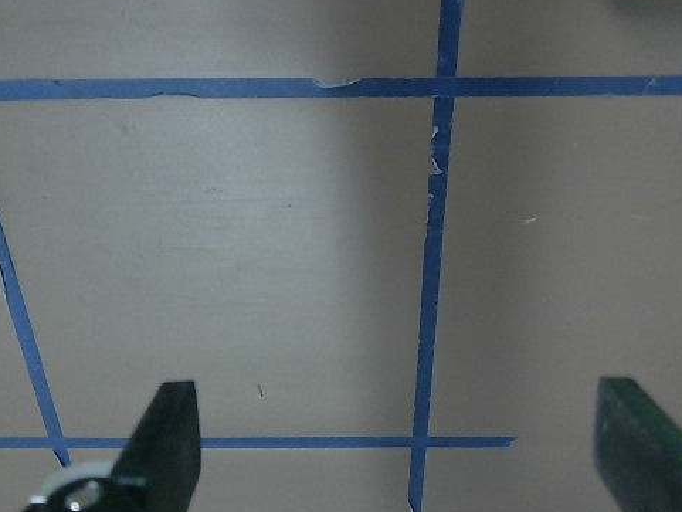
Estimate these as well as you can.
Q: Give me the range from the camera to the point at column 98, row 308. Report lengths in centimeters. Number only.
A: 38.5
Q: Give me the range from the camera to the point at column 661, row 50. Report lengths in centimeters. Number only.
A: 30.7
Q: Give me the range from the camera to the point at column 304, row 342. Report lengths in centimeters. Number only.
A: 39.6
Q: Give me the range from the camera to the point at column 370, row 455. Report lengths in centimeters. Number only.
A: 44.5
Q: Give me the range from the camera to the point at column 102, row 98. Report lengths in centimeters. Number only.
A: 32.2
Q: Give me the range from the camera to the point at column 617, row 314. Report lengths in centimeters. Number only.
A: 38.5
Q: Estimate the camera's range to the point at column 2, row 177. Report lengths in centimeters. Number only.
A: 34.4
